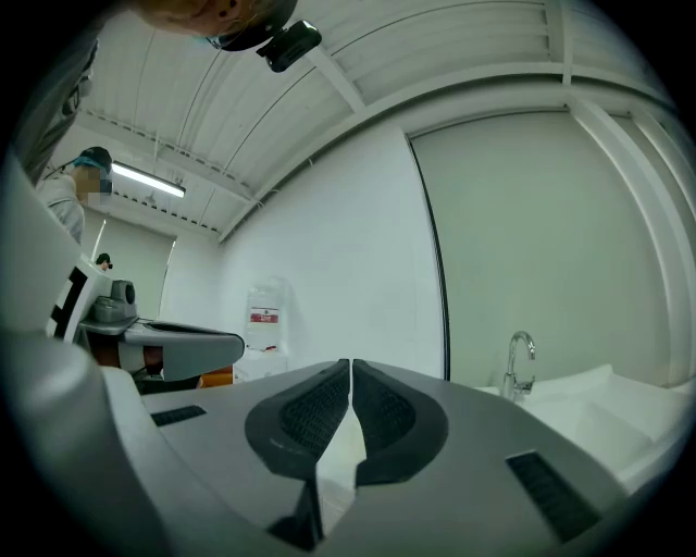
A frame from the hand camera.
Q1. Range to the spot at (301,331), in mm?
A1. 1059 mm

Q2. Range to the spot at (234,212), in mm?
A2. 2662 mm

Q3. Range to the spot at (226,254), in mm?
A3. 2989 mm

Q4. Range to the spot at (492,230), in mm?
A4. 692 mm

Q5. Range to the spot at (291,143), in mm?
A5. 1512 mm

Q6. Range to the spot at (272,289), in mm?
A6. 1160 mm

